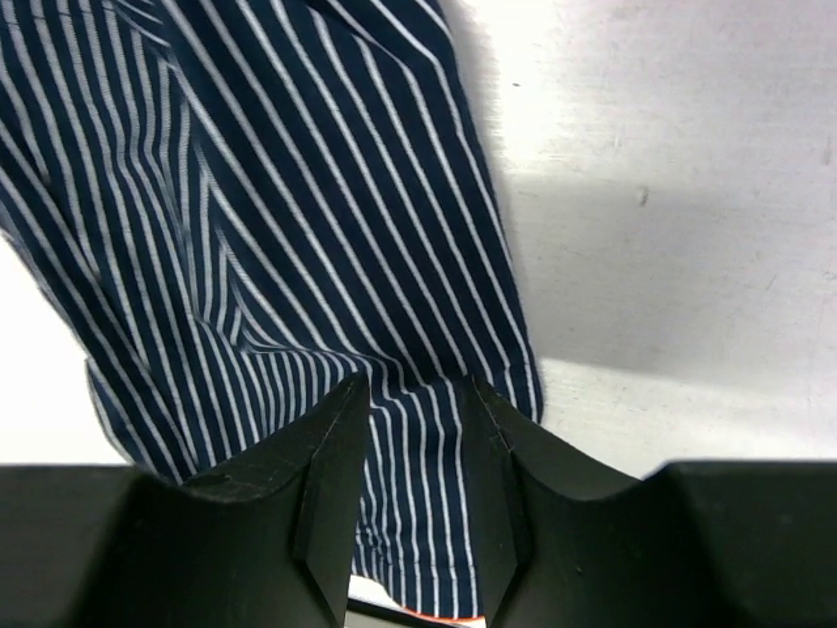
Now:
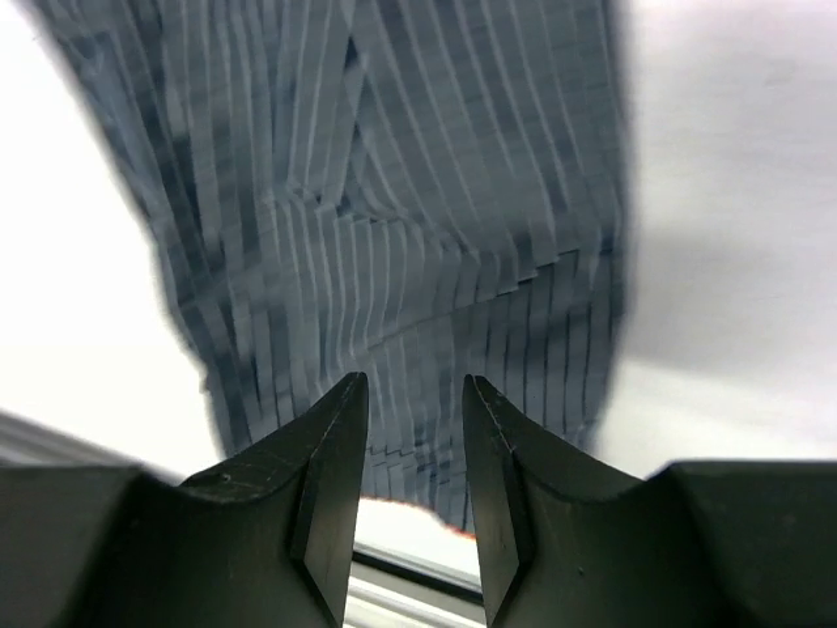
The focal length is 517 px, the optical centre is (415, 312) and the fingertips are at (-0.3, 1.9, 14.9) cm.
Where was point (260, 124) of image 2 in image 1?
[166, 259]
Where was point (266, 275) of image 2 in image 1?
[198, 385]
